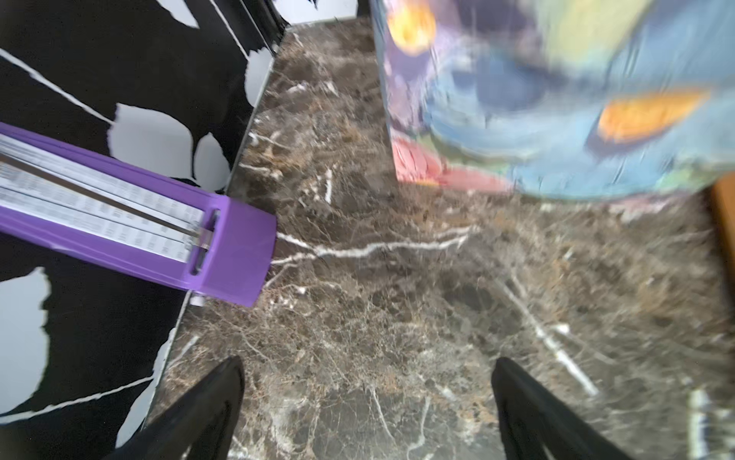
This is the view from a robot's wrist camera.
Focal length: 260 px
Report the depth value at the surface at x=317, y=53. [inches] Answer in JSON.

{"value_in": 14.4}

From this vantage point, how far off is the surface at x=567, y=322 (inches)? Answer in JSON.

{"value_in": 7.7}

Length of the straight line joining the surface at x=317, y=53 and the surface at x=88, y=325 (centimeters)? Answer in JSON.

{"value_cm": 39.5}

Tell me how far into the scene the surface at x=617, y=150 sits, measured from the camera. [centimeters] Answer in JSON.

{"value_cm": 14.6}

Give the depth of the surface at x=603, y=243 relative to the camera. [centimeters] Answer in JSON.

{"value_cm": 20.6}

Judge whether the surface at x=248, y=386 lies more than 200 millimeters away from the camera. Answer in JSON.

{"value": true}

